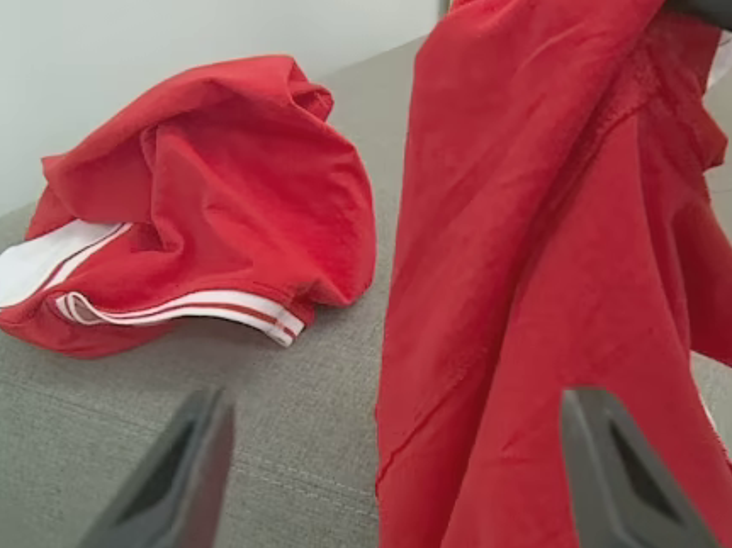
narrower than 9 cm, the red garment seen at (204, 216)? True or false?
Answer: False.
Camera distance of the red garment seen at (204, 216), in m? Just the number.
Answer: 0.423
